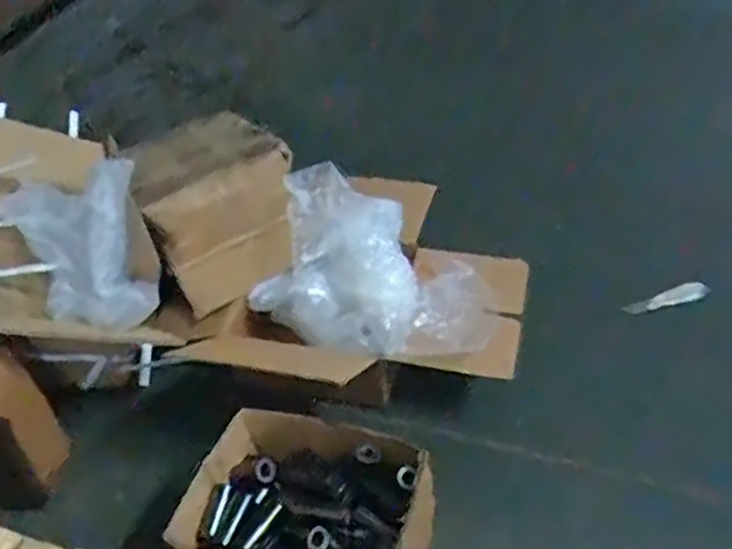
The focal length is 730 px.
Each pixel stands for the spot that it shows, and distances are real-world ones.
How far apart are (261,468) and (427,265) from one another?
0.359 metres

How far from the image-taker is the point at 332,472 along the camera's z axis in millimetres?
684

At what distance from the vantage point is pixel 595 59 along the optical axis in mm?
576

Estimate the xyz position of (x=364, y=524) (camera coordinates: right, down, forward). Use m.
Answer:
(-0.001, 0.218, 0.641)

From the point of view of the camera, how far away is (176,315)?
917mm

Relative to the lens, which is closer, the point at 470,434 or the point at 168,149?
the point at 470,434

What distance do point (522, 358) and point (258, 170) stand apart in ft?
1.435

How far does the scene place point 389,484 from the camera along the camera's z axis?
65.9 cm

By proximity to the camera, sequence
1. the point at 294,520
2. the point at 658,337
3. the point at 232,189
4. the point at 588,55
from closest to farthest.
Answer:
the point at 588,55 < the point at 294,520 < the point at 658,337 < the point at 232,189

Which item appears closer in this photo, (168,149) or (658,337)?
(658,337)

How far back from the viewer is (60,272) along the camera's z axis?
0.901 m

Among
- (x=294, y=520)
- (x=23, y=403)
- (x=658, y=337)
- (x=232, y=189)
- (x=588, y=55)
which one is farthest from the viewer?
(x=232, y=189)

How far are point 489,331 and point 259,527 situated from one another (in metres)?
0.352

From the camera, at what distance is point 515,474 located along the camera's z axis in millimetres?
832

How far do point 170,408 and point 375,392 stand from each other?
0.261 meters

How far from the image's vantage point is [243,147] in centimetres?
104.4

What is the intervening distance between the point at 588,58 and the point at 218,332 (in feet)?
1.795

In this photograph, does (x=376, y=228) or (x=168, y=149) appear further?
(x=168, y=149)

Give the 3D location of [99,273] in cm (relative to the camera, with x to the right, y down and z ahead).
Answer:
(-31.9, -0.1, 88.1)

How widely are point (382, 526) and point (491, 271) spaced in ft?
1.320

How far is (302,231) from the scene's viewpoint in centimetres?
88.9

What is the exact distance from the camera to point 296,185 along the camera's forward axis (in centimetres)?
93.7

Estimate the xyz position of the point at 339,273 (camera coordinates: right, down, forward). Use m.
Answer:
(-0.031, -0.001, 0.869)
